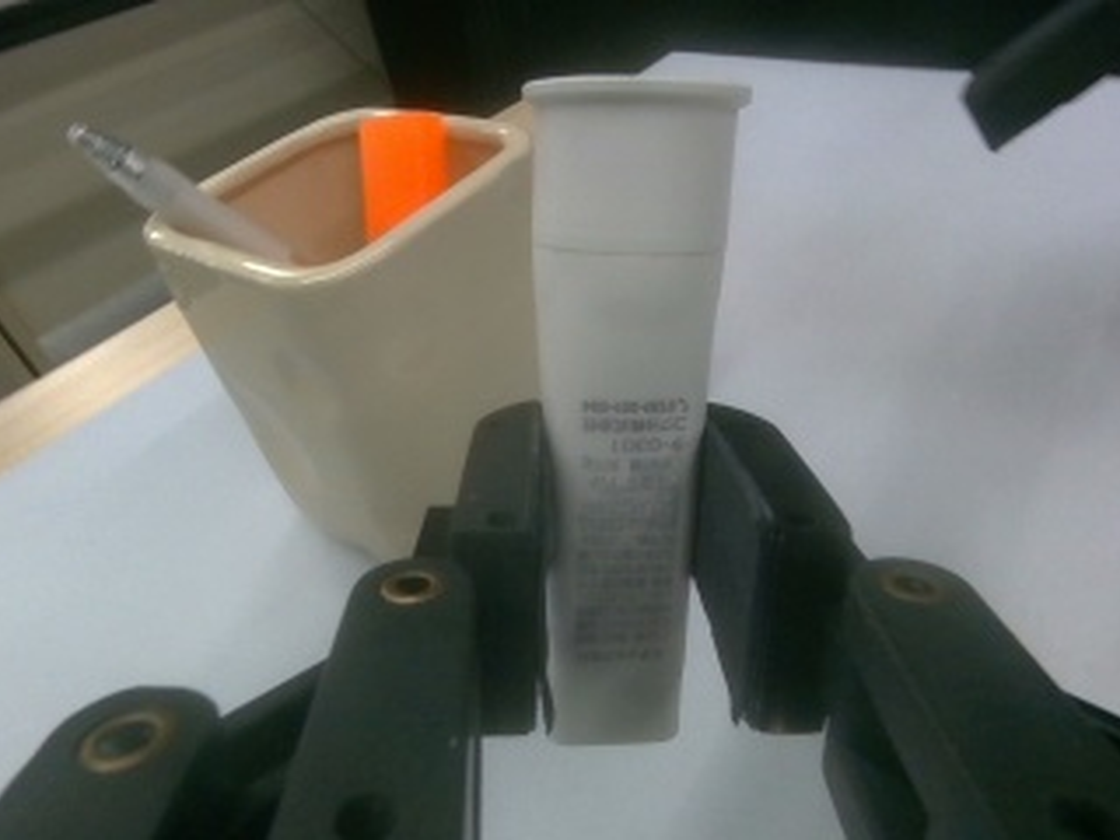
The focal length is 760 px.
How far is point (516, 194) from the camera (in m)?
0.184
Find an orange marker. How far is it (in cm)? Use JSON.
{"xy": [404, 138], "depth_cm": 20.0}
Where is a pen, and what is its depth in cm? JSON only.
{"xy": [141, 173], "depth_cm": 17.6}
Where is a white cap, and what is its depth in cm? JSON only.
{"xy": [635, 134], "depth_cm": 8.1}
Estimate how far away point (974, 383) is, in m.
0.252
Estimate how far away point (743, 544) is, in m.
0.080
